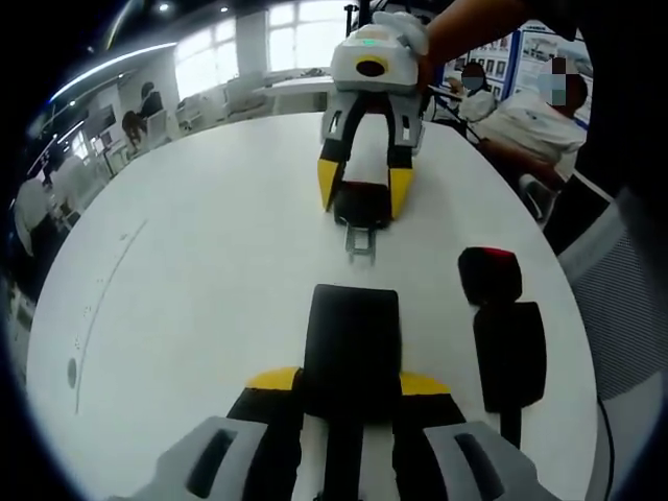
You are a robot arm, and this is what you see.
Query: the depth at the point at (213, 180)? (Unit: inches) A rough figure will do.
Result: 11
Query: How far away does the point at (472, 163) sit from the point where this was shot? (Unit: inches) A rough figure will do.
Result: 13
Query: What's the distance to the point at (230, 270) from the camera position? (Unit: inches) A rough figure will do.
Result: 7
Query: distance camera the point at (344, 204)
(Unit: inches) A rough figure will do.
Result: 8
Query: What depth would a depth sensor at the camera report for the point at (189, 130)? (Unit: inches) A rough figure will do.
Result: 107
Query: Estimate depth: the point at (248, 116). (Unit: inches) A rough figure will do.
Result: 85
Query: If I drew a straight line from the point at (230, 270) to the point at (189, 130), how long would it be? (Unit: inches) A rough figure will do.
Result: 176
